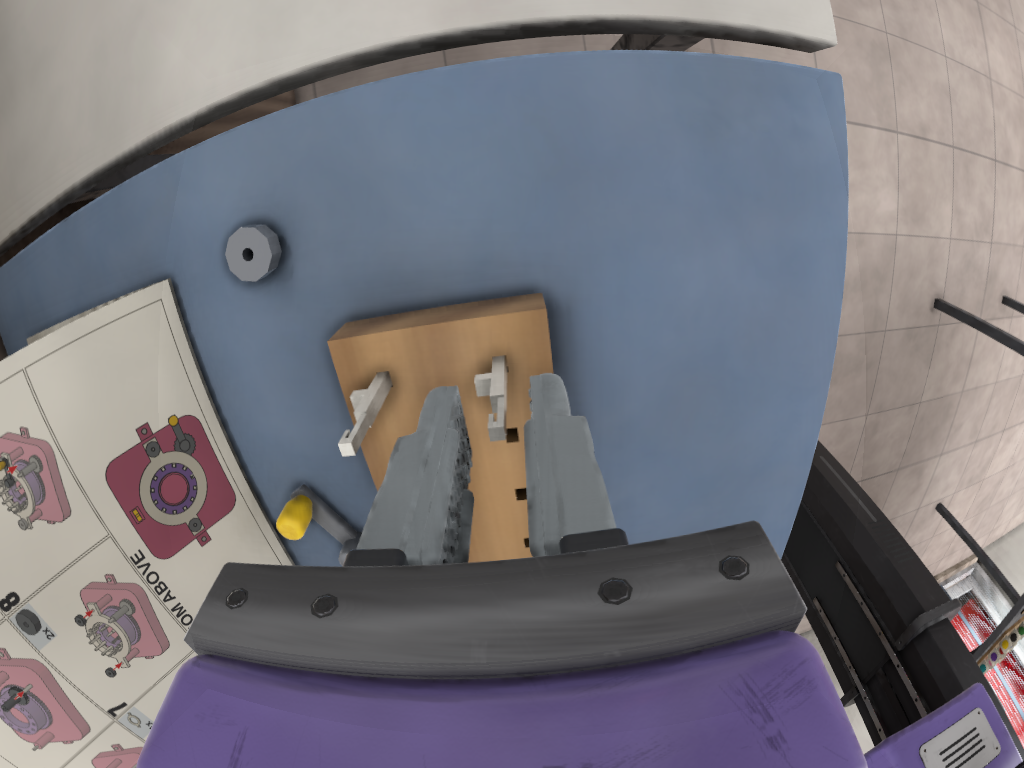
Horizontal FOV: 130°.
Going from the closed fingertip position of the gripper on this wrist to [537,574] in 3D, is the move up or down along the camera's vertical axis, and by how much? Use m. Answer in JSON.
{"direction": "down", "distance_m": 0.017}

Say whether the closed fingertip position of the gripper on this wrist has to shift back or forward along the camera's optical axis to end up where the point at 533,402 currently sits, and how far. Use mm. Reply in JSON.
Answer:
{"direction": "back", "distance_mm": 24}

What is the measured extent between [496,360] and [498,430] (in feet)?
0.169

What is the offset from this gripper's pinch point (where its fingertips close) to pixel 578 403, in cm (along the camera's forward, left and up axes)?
(7.7, -3.8, 0.1)

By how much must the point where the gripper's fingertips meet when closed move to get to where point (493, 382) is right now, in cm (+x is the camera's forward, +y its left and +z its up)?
(1.5, 0.3, 1.2)

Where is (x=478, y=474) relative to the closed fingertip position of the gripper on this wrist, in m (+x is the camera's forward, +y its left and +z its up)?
(0.064, 0.012, -0.033)

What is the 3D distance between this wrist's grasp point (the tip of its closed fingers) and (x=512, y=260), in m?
0.080

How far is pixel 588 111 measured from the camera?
6.60 inches

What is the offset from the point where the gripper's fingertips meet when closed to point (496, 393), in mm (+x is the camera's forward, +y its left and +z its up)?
(7, 1, 8)

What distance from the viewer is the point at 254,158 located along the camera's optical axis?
0.171m

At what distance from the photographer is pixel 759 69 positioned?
15.3 centimetres

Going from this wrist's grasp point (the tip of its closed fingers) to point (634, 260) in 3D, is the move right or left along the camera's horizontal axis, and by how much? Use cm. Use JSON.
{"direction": "right", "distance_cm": 6.1}

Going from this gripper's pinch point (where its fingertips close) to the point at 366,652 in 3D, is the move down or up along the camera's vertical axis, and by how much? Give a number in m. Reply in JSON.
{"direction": "down", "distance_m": 0.025}

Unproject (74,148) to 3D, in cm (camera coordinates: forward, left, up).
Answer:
(15.3, 26.6, 14.3)

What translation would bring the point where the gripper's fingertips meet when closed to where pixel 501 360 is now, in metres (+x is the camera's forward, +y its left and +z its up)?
(0.033, 0.000, 0.021)

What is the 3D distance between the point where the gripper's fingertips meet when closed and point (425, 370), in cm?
5.4

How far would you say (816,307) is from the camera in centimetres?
20.6

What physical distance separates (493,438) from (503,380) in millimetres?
32

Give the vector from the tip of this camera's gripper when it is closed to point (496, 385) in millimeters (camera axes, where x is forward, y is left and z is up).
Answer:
(13, 1, 10)
